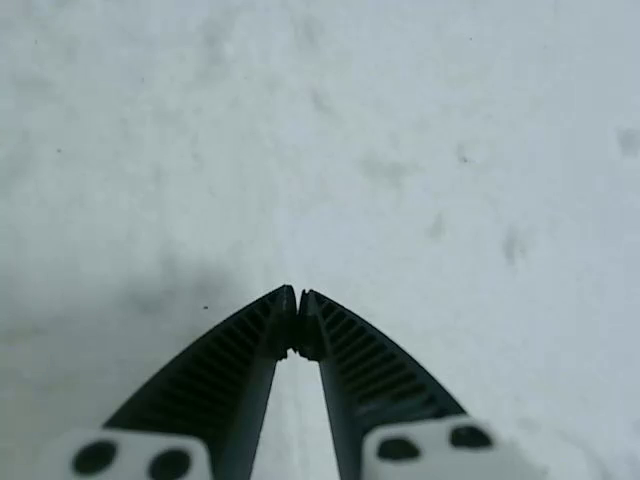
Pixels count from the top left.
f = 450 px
The photo places the spot at pixel (43,387) at a depth of 11.5 cm.
The photo places the spot at pixel (30,243) at a depth of 11.8 cm.
The photo places the spot at pixel (127,150) at a depth of 12.7 cm.
The photo places the spot at pixel (629,171) at a depth of 18.6 cm.
The photo places the spot at pixel (315,300) at a depth of 11.5 cm.
The photo places the spot at pixel (496,410) at a depth of 15.2 cm.
